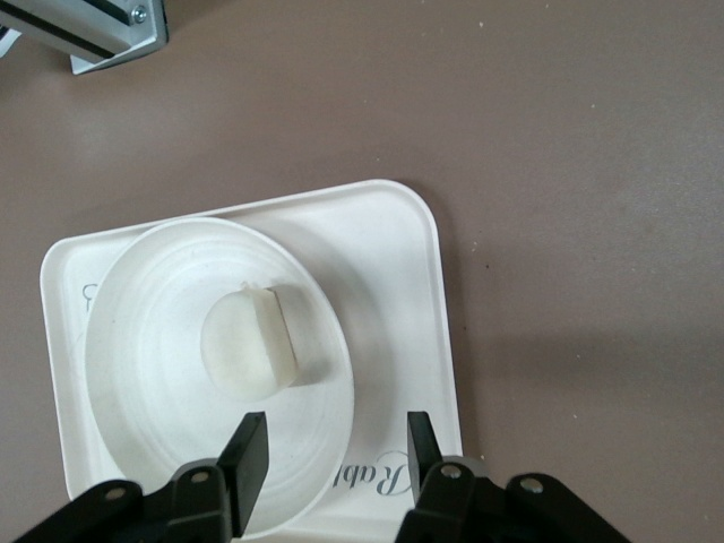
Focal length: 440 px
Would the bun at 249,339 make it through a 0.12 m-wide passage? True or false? true
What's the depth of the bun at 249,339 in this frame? 24.2 cm
